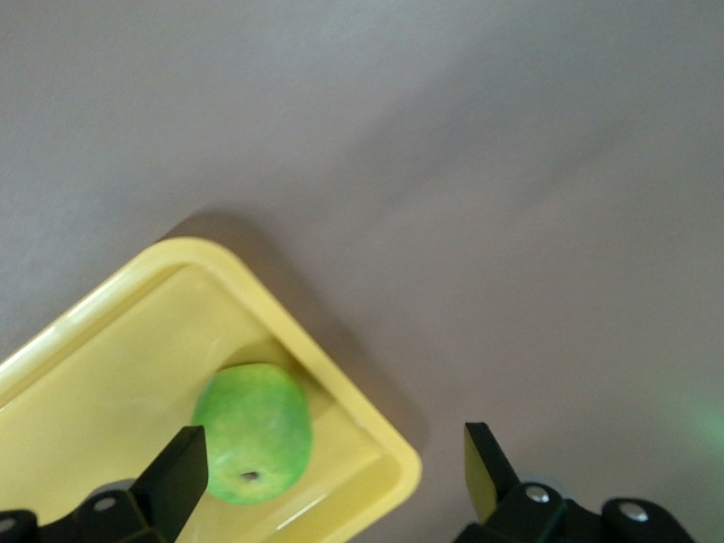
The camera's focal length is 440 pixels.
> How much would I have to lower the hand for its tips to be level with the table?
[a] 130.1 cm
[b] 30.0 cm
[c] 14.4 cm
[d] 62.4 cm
c
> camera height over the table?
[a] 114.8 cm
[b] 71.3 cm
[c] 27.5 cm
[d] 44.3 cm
c
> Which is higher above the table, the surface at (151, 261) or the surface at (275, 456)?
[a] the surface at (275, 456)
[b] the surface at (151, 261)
a
